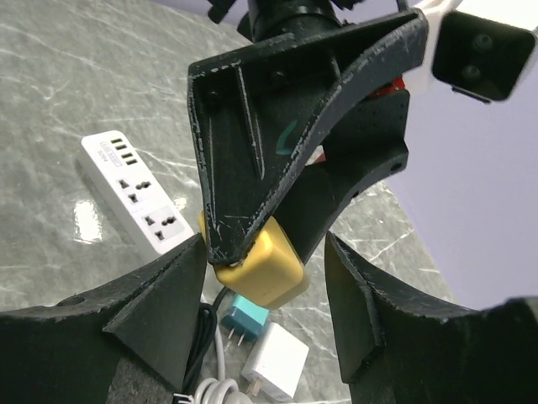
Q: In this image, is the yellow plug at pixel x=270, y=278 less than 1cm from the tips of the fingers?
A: no
